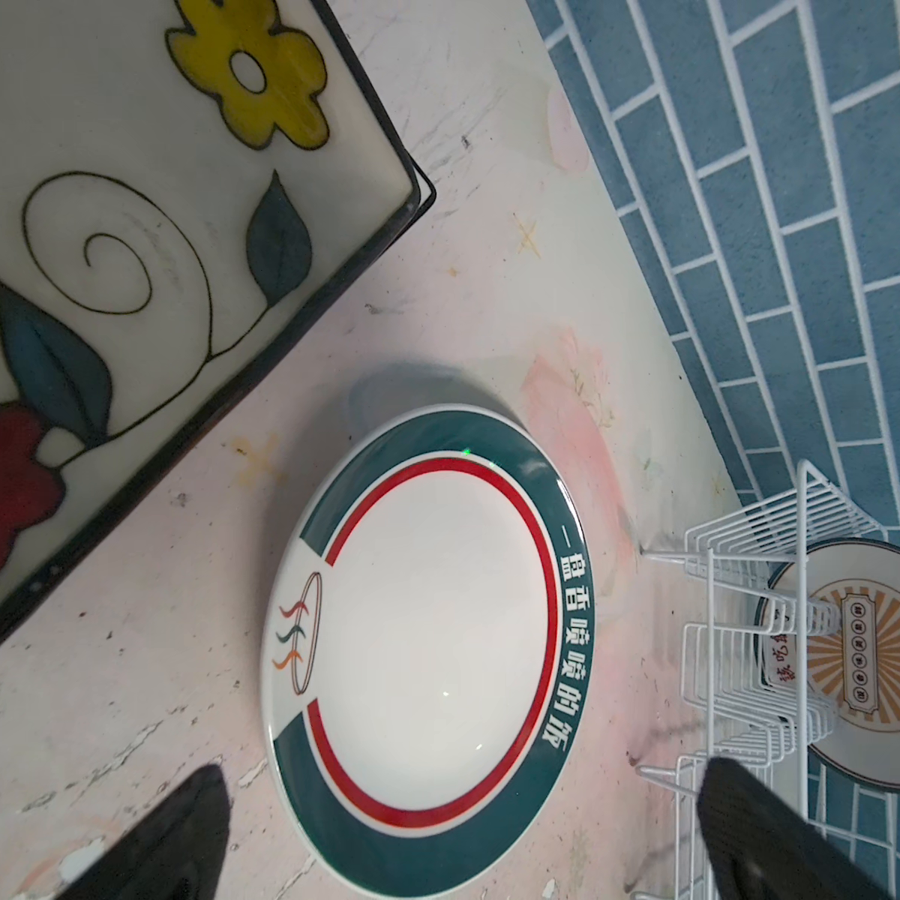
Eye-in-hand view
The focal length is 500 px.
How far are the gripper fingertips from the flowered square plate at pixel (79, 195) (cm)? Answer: 16.0 centimetres
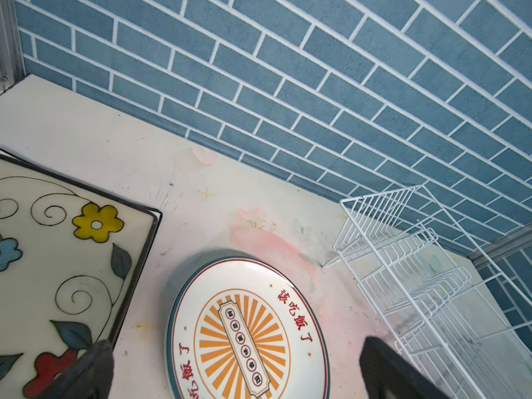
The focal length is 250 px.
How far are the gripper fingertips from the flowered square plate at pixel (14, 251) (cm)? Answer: 25.5 centimetres
